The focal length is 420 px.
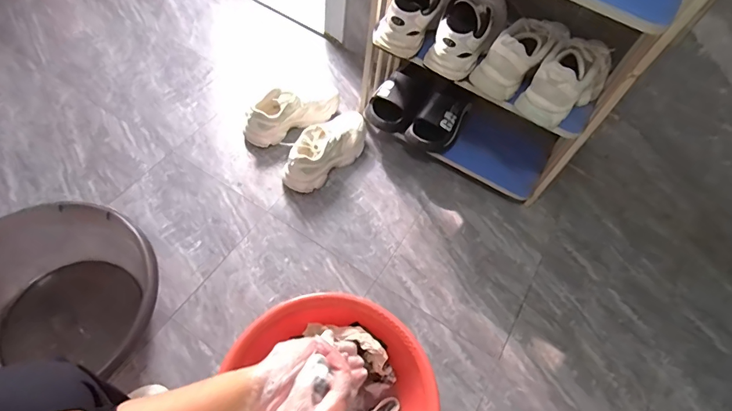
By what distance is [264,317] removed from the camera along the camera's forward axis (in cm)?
72.2

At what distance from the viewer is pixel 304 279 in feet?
2.979

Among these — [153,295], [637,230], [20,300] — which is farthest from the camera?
[637,230]

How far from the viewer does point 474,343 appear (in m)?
0.873

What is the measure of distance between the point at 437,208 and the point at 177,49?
987mm

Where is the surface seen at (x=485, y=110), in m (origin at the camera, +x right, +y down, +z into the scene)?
(0.329, -0.262, 1.148)

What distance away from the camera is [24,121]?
1194mm

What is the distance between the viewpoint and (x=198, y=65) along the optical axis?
128.0 centimetres

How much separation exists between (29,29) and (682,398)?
7.036 ft

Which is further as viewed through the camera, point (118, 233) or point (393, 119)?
point (393, 119)

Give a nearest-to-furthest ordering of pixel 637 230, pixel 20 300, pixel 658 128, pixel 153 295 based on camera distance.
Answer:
pixel 153 295 → pixel 20 300 → pixel 658 128 → pixel 637 230

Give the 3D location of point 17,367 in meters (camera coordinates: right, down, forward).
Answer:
(-0.310, 0.144, 0.370)

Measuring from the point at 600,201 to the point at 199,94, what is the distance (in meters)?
1.165

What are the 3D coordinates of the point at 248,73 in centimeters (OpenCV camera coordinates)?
(-37.3, -41.9, 132.1)

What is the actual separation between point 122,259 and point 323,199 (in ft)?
1.496

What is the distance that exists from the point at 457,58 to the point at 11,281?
994 mm

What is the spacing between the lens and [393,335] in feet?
2.474

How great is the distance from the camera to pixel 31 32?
1.445 meters

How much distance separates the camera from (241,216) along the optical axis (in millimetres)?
983

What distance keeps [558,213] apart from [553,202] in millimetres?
33

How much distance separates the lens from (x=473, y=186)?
3.542 ft

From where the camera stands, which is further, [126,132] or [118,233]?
[126,132]
